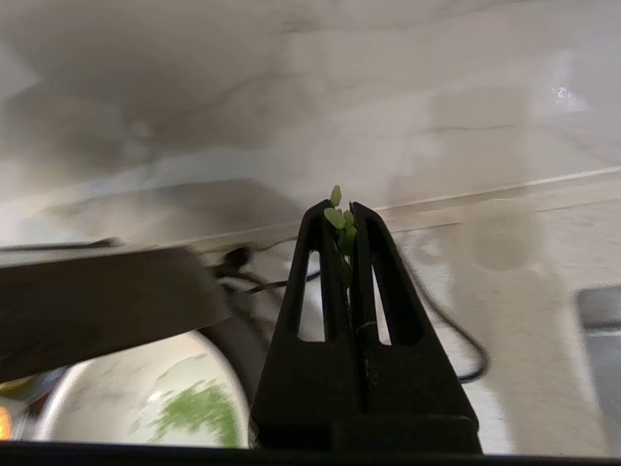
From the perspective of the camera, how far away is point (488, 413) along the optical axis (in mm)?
420

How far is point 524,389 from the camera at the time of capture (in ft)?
1.367

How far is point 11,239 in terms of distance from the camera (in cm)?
43.5

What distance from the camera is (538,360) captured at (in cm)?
41.8

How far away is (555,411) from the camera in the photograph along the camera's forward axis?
405mm

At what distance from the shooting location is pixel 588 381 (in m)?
0.405

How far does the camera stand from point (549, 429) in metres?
0.401

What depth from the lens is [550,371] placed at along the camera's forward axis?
0.415 m
